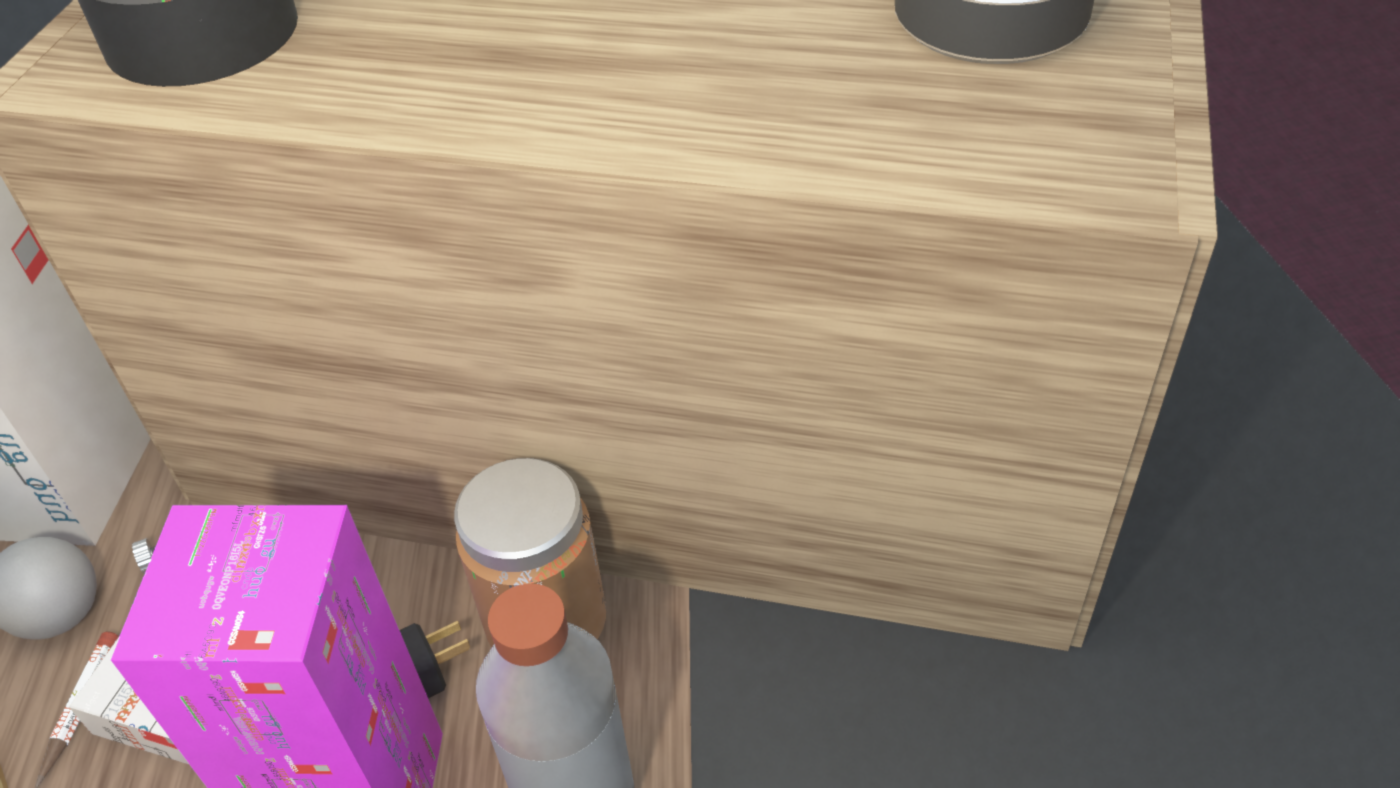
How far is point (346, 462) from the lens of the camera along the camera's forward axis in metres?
0.677

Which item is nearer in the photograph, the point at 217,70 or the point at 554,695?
the point at 554,695

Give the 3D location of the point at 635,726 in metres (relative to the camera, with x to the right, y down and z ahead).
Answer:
(-0.033, 0.169, 0.636)

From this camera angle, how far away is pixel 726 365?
0.552 m

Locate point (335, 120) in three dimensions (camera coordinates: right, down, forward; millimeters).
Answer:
(-153, -115, 526)

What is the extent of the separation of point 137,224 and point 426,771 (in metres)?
0.291

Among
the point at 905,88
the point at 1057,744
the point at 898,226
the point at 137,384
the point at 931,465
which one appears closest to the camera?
the point at 898,226

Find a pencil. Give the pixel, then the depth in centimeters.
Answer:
[68, 716], 64.5 centimeters

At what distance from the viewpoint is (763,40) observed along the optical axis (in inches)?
21.72

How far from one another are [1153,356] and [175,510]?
1.287 ft

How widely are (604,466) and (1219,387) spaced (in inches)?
15.67

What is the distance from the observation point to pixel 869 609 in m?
0.666

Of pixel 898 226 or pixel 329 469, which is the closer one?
pixel 898 226

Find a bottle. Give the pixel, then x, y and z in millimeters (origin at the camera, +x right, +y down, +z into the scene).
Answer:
(550, 697), at (-60, 122, 502)

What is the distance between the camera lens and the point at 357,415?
2.108 ft

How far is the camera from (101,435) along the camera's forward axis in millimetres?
732

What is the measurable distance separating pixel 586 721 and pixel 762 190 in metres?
0.226

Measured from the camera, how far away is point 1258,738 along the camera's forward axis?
0.616 m

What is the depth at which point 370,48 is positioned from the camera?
56.3cm
